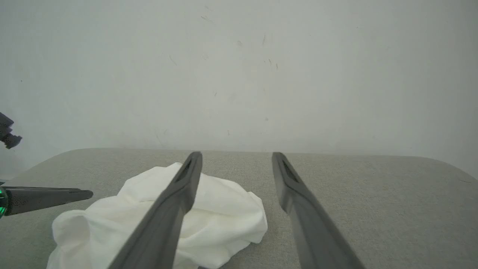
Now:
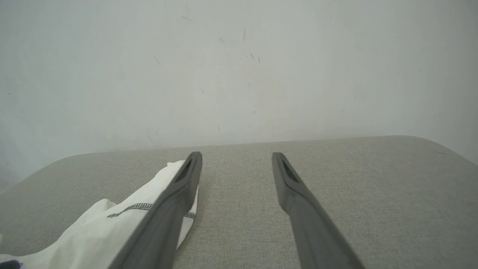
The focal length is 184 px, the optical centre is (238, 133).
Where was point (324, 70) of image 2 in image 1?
[344, 82]
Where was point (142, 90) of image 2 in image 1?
[154, 88]
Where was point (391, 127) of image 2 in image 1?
[409, 147]
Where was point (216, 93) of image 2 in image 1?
[228, 97]
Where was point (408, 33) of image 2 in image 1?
[437, 49]
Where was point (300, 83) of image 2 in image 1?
[317, 93]
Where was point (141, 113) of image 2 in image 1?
[151, 112]
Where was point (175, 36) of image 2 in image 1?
[192, 35]
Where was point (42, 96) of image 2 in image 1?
[53, 87]
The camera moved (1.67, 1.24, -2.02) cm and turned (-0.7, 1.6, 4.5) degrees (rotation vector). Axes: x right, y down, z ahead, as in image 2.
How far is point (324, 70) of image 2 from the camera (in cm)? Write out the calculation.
Same point in image 1: (344, 82)
Lens distortion: small
With the camera's turn undone = (344, 82) rotated by (0.7, -1.6, -4.5) degrees = (333, 72)
Shift in x = 333 - 324 = 9 px, too small to triangulate
Depth ≈ 52.0 cm
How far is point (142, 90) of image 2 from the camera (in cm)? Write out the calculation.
Same point in image 1: (154, 88)
Lens distortion: small
With the camera's turn undone = (154, 88) rotated by (0.7, -1.6, -4.5) degrees = (144, 92)
Shift in x = 144 - 142 = 2 px, too small to triangulate
Depth ≈ 59.8 cm
